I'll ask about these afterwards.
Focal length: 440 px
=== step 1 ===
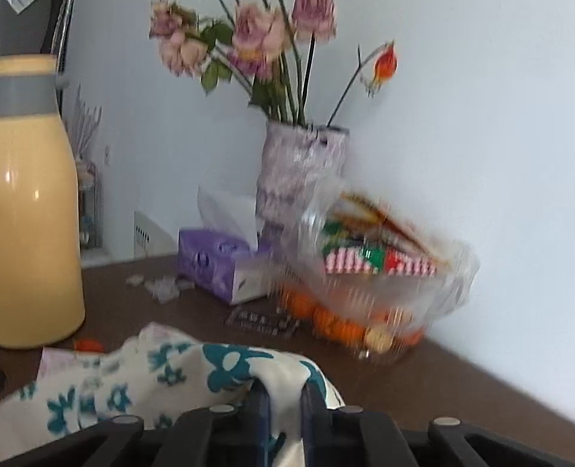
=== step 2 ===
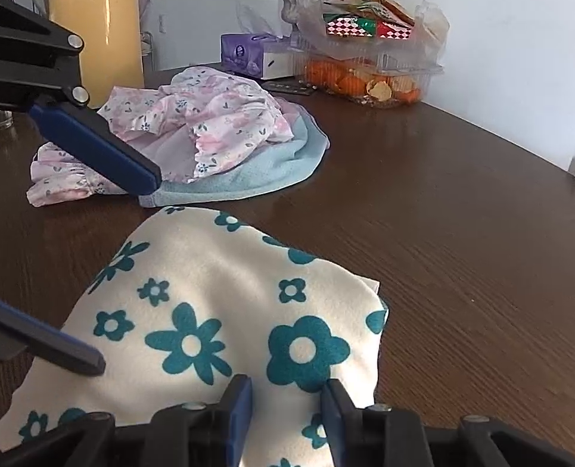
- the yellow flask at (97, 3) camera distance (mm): 525
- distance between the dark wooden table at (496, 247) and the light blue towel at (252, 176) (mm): 211
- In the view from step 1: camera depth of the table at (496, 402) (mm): 442
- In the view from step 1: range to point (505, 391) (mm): 463
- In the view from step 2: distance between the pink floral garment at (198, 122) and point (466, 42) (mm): 432
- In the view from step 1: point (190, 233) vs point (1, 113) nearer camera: point (1, 113)
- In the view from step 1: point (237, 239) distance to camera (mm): 608
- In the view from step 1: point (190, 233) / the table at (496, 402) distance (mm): 472
